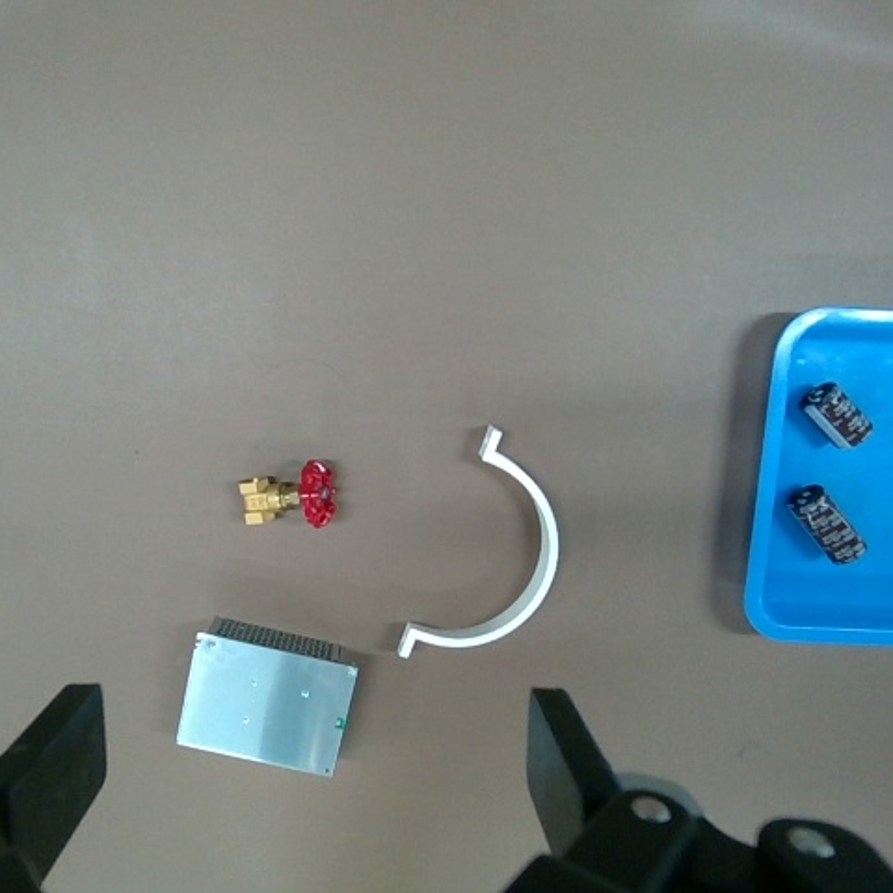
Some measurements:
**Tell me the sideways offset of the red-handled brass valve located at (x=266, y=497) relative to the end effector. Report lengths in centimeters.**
6.3 cm left

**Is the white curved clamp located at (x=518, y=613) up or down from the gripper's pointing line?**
down

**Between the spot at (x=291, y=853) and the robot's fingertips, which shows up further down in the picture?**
the spot at (x=291, y=853)

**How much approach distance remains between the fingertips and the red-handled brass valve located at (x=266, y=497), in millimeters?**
397 mm

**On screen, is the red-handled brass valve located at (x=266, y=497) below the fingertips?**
no

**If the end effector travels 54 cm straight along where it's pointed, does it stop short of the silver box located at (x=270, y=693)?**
no

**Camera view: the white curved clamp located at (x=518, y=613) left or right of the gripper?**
right

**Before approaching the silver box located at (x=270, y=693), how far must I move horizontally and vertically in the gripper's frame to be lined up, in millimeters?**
62 mm left, then 161 mm down

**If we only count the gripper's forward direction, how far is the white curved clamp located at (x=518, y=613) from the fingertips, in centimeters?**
40.3 cm

